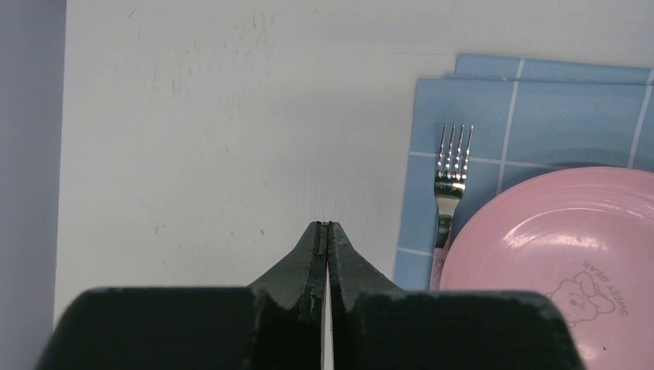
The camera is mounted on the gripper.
**Question:** Need to know if the spot at pixel (321, 288) is further from the camera than the spot at pixel (22, 78). Write 1 for yes and 0 for no.
**Answer:** 0

**Question:** In three-dimensional space, how far apart are the spot at pixel (70, 96) and the spot at pixel (255, 26) in inches? Roughly is fine.
**Answer:** 10 in

**Question:** How far is it from the spot at pixel (99, 62) over to the spot at pixel (22, 78) in inches? Roughly is fine.
**Answer:** 4 in

